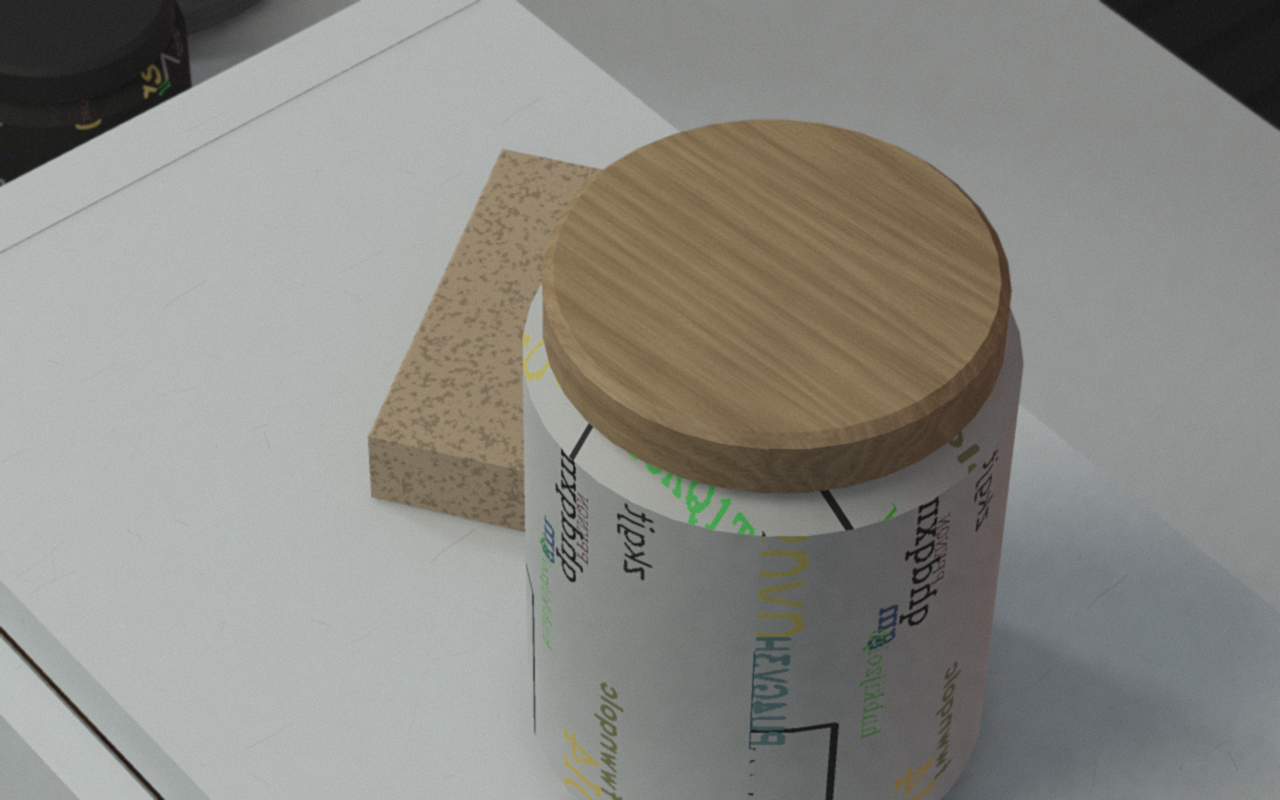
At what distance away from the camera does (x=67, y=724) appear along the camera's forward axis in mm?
779

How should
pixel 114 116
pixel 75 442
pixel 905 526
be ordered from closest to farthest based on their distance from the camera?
pixel 905 526
pixel 75 442
pixel 114 116

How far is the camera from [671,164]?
2.266ft

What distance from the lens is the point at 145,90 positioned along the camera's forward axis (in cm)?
120.7

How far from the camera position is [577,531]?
2.229 feet

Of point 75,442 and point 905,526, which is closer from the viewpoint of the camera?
point 905,526

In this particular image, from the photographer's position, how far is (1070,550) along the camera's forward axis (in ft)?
2.588

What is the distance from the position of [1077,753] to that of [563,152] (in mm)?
201

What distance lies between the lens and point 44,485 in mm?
798

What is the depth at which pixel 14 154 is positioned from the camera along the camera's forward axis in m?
1.207

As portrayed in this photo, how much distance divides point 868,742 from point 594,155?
21.1cm

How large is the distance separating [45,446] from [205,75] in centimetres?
59.4

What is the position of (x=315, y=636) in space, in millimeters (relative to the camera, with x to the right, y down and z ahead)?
(-65, 48, 770)

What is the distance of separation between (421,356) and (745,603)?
150 millimetres

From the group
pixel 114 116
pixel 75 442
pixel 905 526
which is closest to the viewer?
pixel 905 526

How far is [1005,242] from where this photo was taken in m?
1.330

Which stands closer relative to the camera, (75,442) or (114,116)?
(75,442)

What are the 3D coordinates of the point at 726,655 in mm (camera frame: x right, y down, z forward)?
(15, 45, 680)

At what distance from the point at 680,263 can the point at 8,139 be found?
0.571 meters

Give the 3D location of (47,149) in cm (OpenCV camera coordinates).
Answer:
(-18.6, -7.9, 120.4)

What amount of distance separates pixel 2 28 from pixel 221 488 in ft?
1.435

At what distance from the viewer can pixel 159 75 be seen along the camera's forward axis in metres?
1.211
